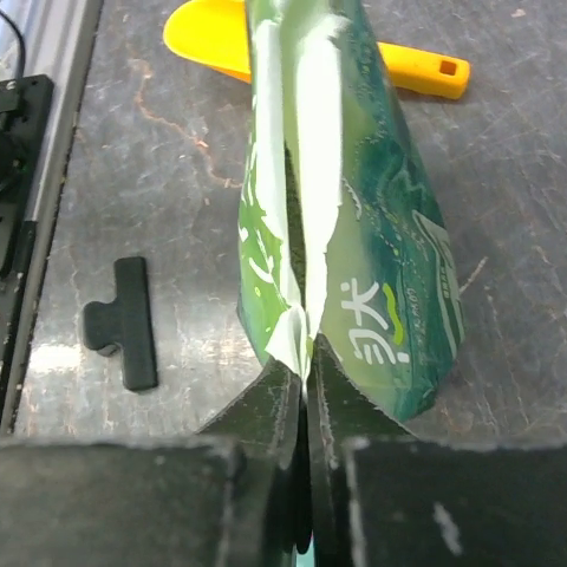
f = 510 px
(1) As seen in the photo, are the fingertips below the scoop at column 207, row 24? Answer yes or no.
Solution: Yes
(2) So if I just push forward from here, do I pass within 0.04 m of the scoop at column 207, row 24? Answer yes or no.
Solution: No
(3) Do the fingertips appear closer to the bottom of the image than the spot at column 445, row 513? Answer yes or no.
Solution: No
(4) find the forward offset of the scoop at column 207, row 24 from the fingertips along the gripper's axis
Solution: 0.32 m
